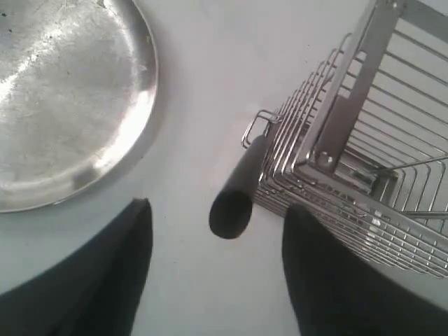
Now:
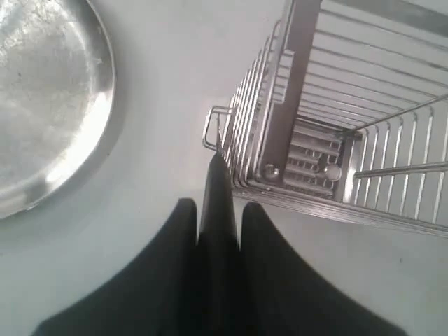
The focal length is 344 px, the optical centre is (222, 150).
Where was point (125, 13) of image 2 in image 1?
[172, 26]
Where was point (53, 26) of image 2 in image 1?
[104, 31]
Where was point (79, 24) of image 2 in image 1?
[129, 31]
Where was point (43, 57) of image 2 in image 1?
[91, 59]
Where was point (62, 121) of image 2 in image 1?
[102, 121]
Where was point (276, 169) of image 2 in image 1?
moved
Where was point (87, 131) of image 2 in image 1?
[124, 132]
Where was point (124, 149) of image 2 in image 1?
[157, 154]
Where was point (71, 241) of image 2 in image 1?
hidden
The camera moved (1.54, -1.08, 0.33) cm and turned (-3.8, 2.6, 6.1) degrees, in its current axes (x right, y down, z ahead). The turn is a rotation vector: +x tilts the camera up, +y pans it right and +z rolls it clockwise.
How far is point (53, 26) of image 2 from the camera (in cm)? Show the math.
Same point in image 1: (104, 31)
Lens distortion: small
Corrected for the turn = (104, 31) rotated by (3.8, -2.6, -6.1) degrees = (69, 17)
Parallax in x = 69 - 53 = 16 px
Pixels from centre = 69 - 222 = -153 px
Depth = (focal length * move right - pixels from centre * move ahead) / parallax = (344 * 1.54 - (-153) * 0.33) / 16 = (529.76 - (-50.49)) / 16 = 580.25 / 16 = 36.3 cm
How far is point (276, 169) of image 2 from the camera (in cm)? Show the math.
Same point in image 1: it moved, so can't triangulate
Depth by eye ~ 15.2 cm
